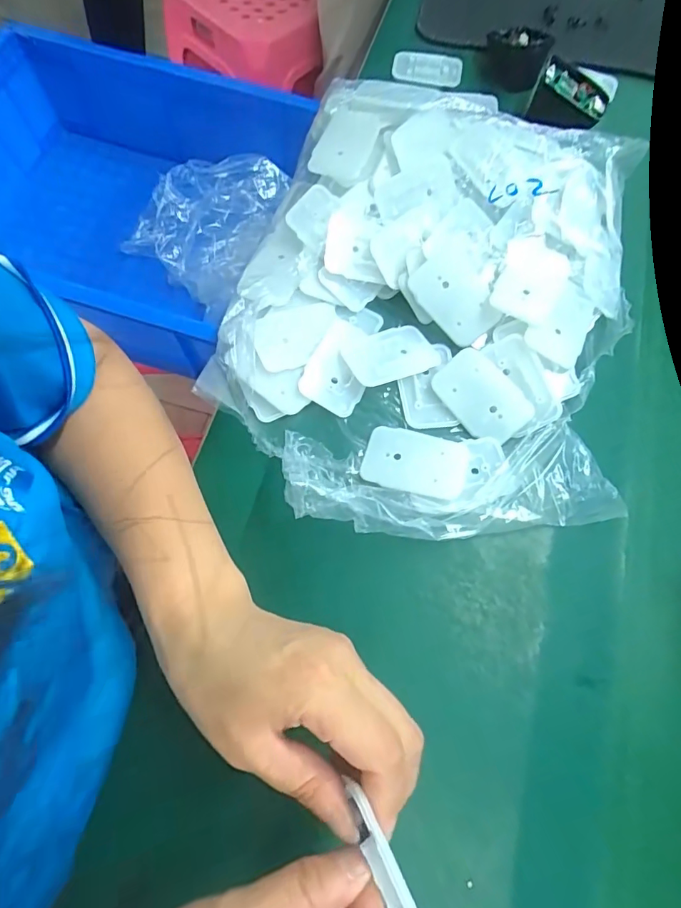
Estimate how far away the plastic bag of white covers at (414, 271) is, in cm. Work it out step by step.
Edge pixels: (420, 86), (420, 539)
Actual size ≈ 33.2 cm
Size in the image = 539 - 86 = 453 px
Focal length ≈ 470 px
Depth = focal length × actual size / size in the image = 470 × 33.2 / 453 = 34.4 cm
